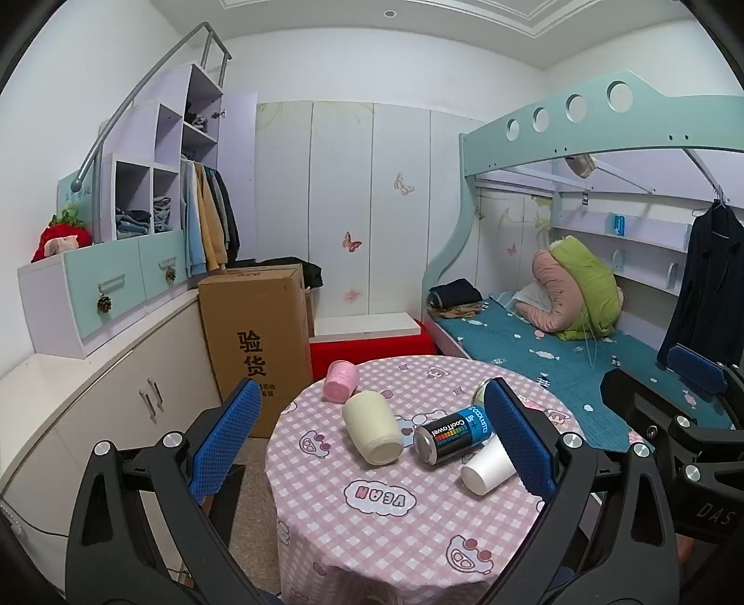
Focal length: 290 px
Does a 9 cm opening suffice to grasp the small pink cup @ (342, 379) across its width?
A. Yes B. No
A.
Of the small pink cup @ (342, 379) and the cardboard box @ (254, 312), which one is farther from the camera?
A. the small pink cup B. the cardboard box
B.
